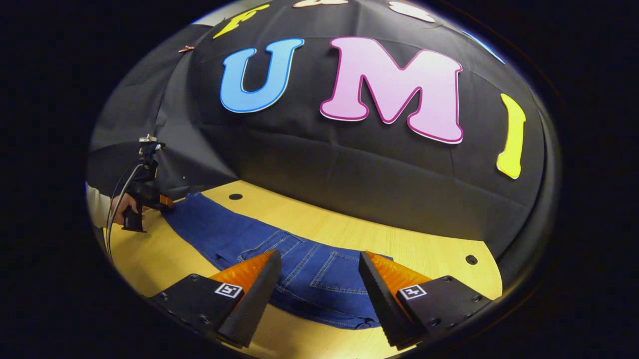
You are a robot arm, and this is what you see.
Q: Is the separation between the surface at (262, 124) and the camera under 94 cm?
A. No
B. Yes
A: B
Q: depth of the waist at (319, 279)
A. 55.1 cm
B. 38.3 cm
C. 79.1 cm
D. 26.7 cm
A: D
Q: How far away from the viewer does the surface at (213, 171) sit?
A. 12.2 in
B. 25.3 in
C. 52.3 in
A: B
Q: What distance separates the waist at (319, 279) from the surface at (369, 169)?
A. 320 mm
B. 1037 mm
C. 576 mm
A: A
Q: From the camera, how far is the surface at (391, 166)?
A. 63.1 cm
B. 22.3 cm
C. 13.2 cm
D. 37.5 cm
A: D
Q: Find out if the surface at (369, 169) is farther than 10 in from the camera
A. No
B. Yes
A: B
